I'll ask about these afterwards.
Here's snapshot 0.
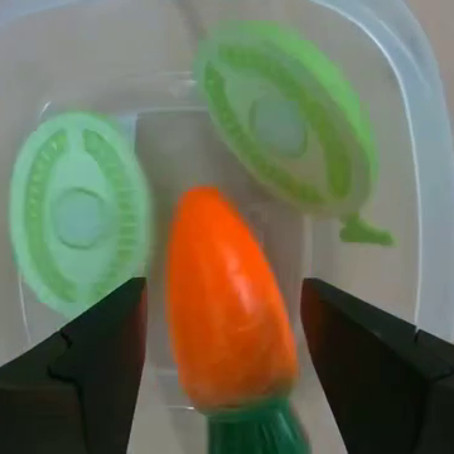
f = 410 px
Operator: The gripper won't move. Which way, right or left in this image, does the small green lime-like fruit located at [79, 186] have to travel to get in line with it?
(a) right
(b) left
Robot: (a)
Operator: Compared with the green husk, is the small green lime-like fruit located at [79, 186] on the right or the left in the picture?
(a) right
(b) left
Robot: (b)
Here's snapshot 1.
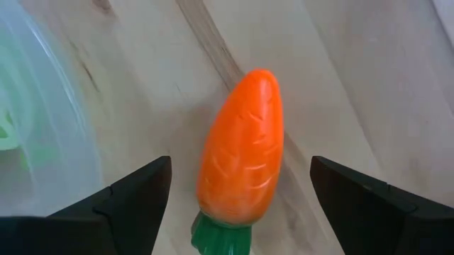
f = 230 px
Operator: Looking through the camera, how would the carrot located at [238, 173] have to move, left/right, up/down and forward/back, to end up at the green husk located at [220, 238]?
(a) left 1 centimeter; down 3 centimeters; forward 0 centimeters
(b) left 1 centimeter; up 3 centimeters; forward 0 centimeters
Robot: (a)
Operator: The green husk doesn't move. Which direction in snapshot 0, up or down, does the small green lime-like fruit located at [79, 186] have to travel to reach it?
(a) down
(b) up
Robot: (a)
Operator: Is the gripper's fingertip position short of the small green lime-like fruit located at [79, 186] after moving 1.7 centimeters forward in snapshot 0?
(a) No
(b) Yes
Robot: (b)
